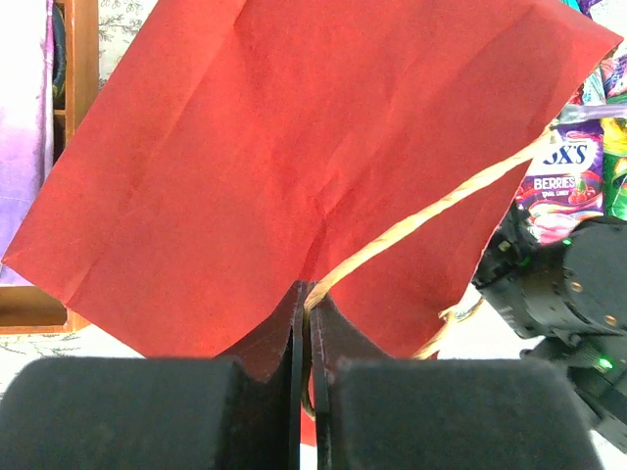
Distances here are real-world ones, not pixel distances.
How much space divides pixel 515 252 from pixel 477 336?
17.5 centimetres

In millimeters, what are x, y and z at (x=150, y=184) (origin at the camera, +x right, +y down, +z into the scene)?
(-90, -30, 205)

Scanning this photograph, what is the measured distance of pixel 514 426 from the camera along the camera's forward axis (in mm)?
31

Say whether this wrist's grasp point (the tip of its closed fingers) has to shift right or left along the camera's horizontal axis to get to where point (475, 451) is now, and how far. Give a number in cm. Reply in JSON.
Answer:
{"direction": "right", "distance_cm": 1.6}

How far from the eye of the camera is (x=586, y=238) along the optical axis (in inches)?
7.50

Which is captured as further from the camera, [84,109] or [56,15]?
[84,109]

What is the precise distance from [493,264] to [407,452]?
0.840 feet

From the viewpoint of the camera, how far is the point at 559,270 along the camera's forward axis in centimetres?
19.3

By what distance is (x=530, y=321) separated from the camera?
251 mm

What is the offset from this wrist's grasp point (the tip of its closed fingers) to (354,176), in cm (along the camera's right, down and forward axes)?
(2.3, -5.2, 4.8)

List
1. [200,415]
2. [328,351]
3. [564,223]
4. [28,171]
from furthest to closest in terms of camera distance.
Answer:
[564,223] > [28,171] > [328,351] > [200,415]

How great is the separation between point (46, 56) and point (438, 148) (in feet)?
0.931

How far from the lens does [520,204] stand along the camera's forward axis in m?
0.371

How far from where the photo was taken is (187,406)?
3.2cm

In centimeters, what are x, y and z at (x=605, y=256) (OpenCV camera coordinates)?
(14.5, 0.8, 18.8)

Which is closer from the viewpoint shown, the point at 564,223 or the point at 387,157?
the point at 387,157

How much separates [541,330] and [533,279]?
0.179 feet

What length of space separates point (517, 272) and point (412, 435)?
0.241 metres

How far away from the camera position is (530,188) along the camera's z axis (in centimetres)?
37.8

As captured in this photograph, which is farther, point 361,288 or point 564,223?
point 564,223

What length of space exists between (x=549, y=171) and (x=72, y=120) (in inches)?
17.18

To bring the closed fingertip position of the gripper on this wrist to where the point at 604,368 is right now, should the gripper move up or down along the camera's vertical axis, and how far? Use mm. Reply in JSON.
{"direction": "down", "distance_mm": 63}

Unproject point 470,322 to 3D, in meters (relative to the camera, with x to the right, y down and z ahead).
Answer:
(0.162, 0.086, 0.397)

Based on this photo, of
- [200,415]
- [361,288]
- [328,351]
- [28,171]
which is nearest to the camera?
[200,415]

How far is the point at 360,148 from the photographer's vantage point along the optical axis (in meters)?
0.196

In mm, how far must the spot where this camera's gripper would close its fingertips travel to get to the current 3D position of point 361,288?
33

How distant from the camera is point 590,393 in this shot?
23.8 cm
